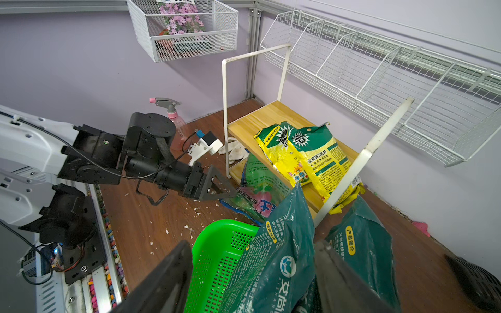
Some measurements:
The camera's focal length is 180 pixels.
Question: need to line up on the dark teal bag at pixel [273, 265], how much each way
[inches]
Answer: 0.9 inches to the right, 4.0 inches down

Question: The dark teal bag at pixel [273, 265]: how far in front of the fingers, along the direction the hand points, in inches?
Answer: 2.3 inches

